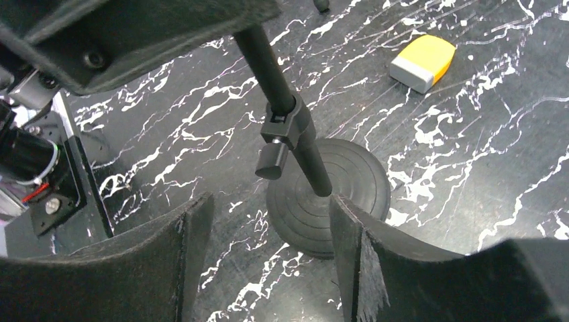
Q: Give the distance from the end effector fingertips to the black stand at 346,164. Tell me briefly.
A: About 14.7 cm.
